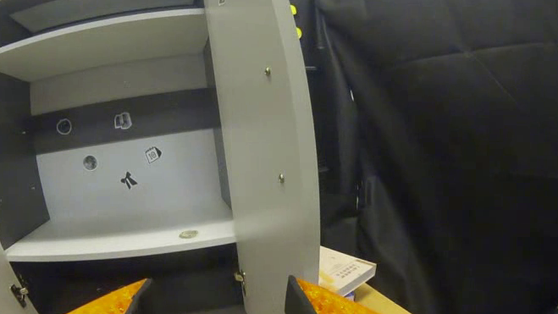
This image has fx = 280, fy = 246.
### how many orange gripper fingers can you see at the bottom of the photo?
two

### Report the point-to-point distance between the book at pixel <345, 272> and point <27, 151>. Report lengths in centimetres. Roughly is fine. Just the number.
90

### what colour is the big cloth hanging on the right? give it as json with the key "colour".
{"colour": "black"}

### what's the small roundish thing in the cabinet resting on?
it's resting on the lower white shelf.

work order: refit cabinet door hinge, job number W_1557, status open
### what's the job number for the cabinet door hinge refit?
W_1557

